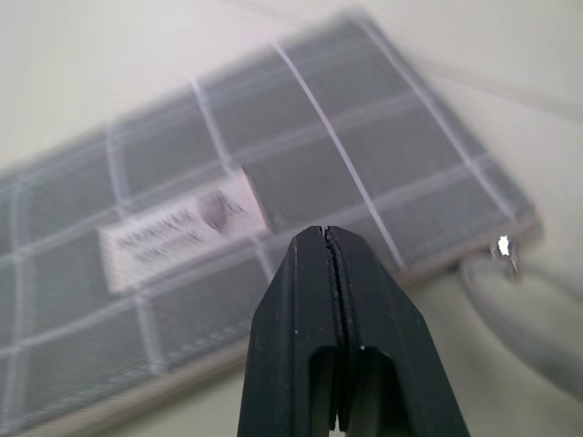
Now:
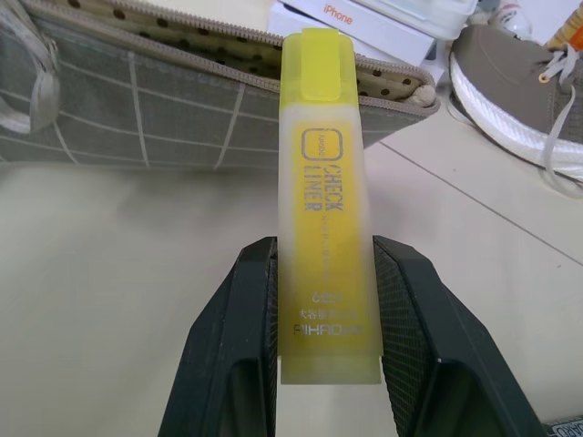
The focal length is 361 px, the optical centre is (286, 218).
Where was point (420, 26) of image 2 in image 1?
out of view
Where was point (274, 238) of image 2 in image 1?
on the gripper
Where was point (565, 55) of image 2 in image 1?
out of view
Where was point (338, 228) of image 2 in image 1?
moved
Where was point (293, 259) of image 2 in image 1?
moved
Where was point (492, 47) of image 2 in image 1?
out of view
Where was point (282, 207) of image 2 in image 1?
moved
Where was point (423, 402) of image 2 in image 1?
on the gripper
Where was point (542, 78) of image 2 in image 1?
out of view
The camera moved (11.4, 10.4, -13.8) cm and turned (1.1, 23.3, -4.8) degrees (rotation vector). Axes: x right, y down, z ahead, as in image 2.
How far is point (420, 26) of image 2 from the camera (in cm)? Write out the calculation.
In image 1: out of view, so can't triangulate
Depth ≈ 31.7 cm
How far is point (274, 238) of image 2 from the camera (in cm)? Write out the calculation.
In image 1: it moves with the camera, so can't triangulate
Depth ≈ 9.4 cm
